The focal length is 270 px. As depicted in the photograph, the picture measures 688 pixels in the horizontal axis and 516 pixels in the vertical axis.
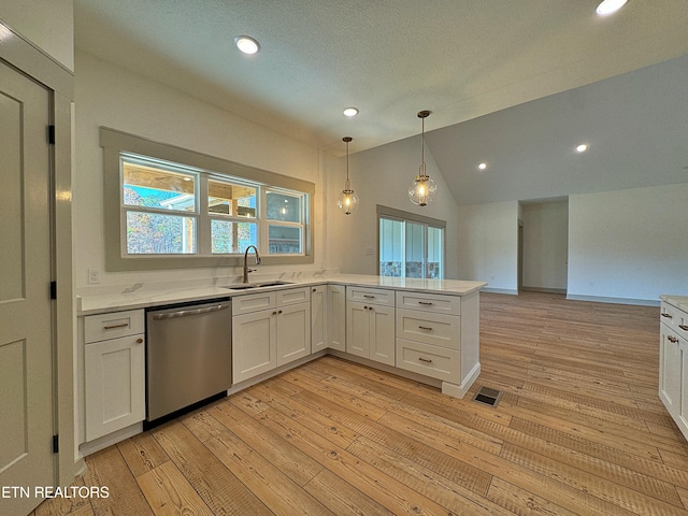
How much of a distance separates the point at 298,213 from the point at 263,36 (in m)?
2.15

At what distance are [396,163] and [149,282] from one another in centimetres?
473

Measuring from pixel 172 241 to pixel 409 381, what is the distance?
2635mm

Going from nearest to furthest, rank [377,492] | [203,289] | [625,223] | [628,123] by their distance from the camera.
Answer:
[377,492] < [203,289] < [628,123] < [625,223]

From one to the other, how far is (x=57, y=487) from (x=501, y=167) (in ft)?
27.5

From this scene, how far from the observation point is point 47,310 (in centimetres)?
141

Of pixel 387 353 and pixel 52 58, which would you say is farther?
pixel 387 353

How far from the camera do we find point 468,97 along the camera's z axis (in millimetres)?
2598

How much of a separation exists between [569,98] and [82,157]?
690cm

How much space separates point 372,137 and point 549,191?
19.8 ft

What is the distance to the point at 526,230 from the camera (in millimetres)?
8438

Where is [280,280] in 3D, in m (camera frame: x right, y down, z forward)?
(-0.79, 0.27, 3.34)

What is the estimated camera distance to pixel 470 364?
2.53 metres

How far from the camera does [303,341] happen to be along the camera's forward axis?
2928 mm

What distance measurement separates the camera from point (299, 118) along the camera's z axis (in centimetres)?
303

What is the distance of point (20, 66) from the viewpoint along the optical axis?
4.19 feet

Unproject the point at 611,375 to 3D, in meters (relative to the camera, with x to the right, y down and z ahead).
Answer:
(2.66, 1.17, 2.70)

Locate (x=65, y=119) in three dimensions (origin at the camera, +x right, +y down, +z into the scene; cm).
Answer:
(-153, -76, 149)

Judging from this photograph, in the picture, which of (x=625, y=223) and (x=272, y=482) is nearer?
(x=272, y=482)

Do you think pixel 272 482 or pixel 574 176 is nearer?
pixel 272 482

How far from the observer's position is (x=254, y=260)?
3150mm

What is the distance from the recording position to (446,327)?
2.37 m

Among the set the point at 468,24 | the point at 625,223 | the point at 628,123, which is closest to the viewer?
the point at 468,24
